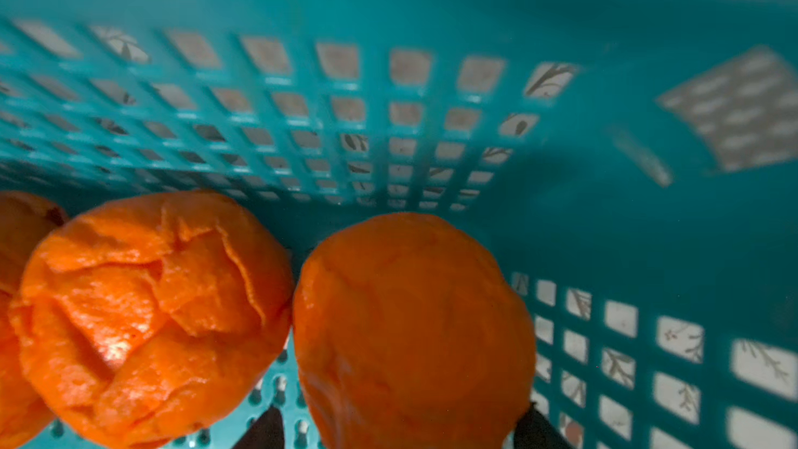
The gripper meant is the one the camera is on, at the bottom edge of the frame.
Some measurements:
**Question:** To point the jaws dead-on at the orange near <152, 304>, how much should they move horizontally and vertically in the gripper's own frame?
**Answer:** 6.3 cm to the left, 3.1 cm up

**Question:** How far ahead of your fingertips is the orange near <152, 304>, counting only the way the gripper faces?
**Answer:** 0.9 cm

